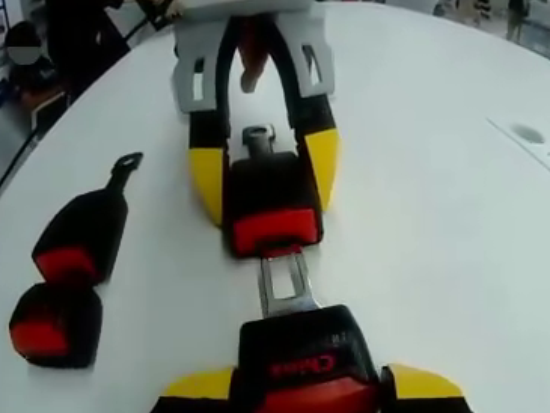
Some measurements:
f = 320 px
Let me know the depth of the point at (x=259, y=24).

0.186 meters

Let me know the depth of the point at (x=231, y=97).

0.371 meters

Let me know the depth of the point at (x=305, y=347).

0.110 meters

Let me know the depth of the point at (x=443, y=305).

0.133 meters

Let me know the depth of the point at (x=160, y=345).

0.136 meters

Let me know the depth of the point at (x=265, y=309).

0.145 meters

